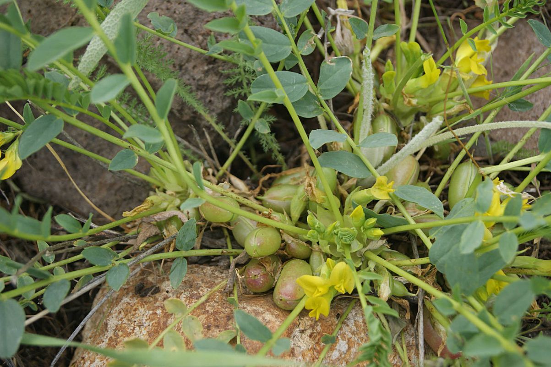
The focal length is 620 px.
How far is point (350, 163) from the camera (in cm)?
33.6
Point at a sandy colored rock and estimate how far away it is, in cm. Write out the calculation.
Location: (217, 320)
Opposite edges: (98, 311), (412, 333)
Size in pixels = √((412 − 98)² + (333 − 311)²) = 315 px
True size ≈ 17.6 cm
Distance from the camera = focal length × true size ÷ size in pixels = 620 × 17.6 ÷ 315 = 34.6 cm
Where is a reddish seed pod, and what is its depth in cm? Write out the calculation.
Location: (290, 285)
Opposite edges: (281, 308), (299, 260)
Size in pixels = √((299 − 281)² + (308 − 260)²) = 51 px
True size ≈ 2.8 cm
Distance from the camera = focal length × true size ÷ size in pixels = 620 × 2.8 ÷ 51 = 34.0 cm
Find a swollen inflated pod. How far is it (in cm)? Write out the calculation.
Location: (380, 151)
Opposite edges: (375, 166), (386, 114)
Size in pixels = √((386 − 375)² + (166 − 114)²) = 53 px
True size ≈ 3.2 cm
Distance from the camera = focal length × true size ÷ size in pixels = 620 × 3.2 ÷ 53 = 37.4 cm
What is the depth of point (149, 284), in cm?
37.2
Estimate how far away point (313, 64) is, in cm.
46.5
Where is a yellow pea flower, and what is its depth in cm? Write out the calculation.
Location: (469, 50)
Opposite edges: (455, 54), (489, 42)
Size in pixels = √((489 − 455)² + (54 − 42)²) = 36 px
True size ≈ 2.3 cm
Distance from the camera = focal length × true size ÷ size in pixels = 620 × 2.3 ÷ 36 = 39.6 cm
